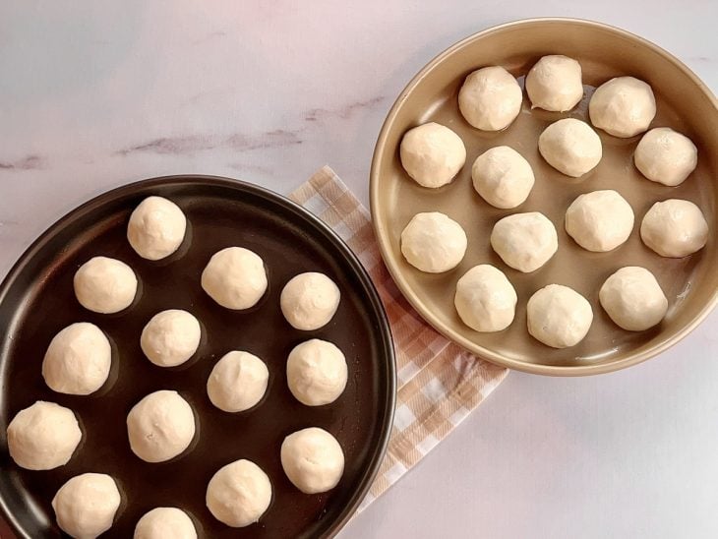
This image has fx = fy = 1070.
the cheese bread dough ball seen at 43,436–the surface at 502,59 distance (centimetres) = 44.6
the checkered cloth depth estimate (centimetres) = 81.6
distance camera to the cheese bread dough ball seen at 43,436 (centimetres) = 75.0
est. distance the surface at 630,339 to the surface at 359,428 (centimetres) = 21.5
measured depth of the surface at 359,428 (centimetres) = 78.7
